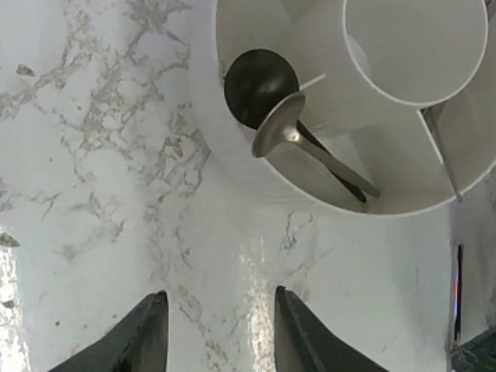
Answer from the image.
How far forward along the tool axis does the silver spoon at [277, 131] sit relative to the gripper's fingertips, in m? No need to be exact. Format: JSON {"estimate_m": 0.08}
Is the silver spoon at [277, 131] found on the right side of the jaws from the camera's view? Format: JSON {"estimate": true}
